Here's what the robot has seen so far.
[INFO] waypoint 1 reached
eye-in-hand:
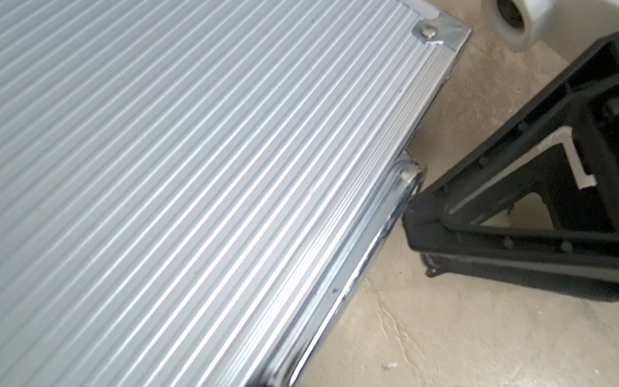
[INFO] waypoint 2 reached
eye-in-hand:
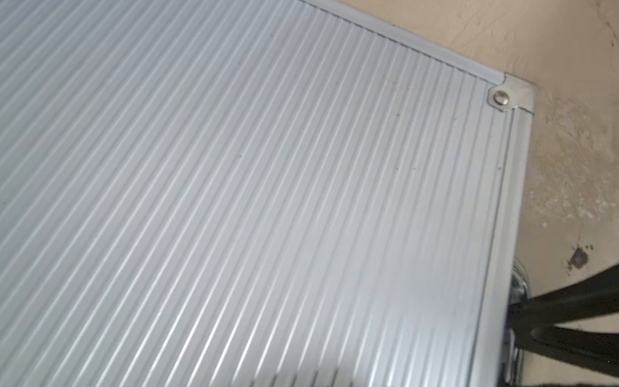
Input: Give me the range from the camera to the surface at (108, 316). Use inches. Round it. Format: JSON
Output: {"estimate_in": 4}
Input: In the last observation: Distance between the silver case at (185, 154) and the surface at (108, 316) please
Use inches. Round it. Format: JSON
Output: {"estimate_in": 2}
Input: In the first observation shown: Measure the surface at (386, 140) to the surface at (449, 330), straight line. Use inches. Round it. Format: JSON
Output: {"estimate_in": 3}
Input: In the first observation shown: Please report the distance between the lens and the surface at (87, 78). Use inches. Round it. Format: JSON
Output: {"estimate_in": 5}
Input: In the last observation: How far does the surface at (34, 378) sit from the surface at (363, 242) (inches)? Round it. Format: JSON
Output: {"estimate_in": 3}
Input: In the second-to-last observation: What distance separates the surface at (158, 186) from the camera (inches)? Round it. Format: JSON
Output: {"estimate_in": 5}
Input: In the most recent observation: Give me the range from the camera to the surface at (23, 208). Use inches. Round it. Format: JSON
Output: {"estimate_in": 5}
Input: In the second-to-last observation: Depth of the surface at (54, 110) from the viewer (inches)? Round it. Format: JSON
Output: {"estimate_in": 5}
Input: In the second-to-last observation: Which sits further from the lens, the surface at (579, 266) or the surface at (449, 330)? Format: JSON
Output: {"estimate": "surface at (449, 330)"}
